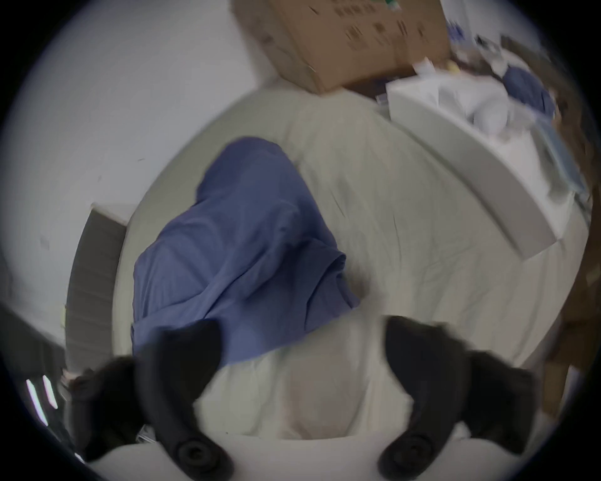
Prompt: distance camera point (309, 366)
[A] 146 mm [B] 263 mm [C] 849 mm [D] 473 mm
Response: [A] 146 mm

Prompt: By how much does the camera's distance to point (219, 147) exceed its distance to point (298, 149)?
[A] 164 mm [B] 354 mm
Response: [A] 164 mm

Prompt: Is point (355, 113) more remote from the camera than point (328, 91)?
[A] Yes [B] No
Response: [B] No

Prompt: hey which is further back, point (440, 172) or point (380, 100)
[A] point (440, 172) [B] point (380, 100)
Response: [B] point (380, 100)

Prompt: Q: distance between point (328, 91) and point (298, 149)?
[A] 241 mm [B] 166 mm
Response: [A] 241 mm

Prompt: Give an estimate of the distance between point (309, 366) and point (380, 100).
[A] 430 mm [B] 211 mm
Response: [A] 430 mm

